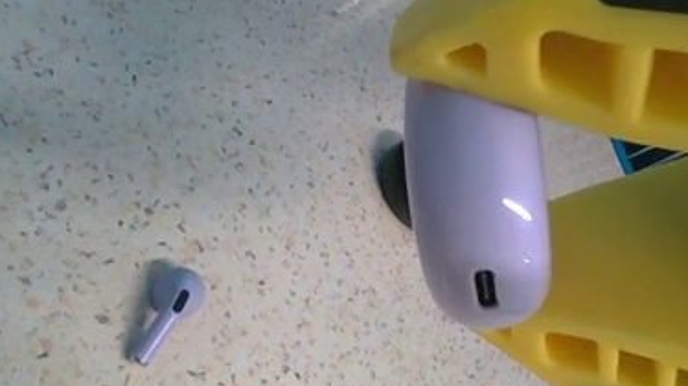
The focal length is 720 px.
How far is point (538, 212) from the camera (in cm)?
10.5
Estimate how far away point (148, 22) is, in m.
0.27
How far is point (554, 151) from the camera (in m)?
0.56
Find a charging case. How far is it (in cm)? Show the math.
Pixel: (477, 217)
Endpoints: (466, 94), (491, 328)
Apparent span = √((491 − 466)² + (328 − 94)²) = 235 px
True span ≈ 3.6 cm
Distance = focal length × true span / apparent span = 720 × 3.6 / 235 = 11.0 cm
